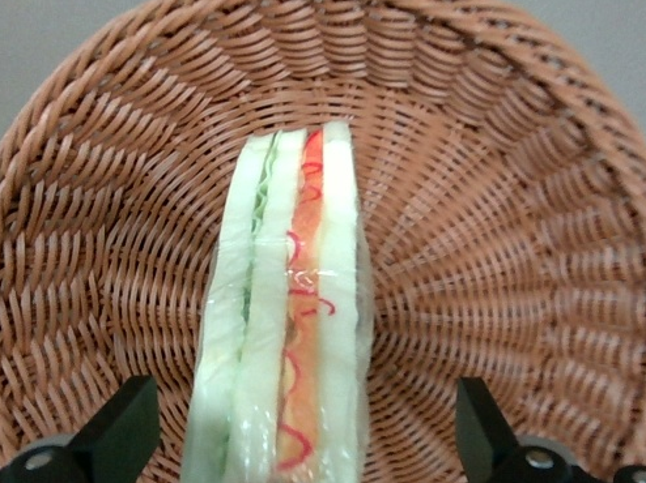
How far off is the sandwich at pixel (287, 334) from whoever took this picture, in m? Approximately 0.152 metres.
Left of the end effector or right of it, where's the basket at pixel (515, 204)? Right.
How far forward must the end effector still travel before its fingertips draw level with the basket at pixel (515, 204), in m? Approximately 0.081 metres.
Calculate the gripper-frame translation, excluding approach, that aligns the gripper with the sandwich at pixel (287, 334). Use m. Left: 0.006 metres; up: 0.020 metres.
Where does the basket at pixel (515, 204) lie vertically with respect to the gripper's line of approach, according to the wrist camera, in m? Up: 0.049 metres.
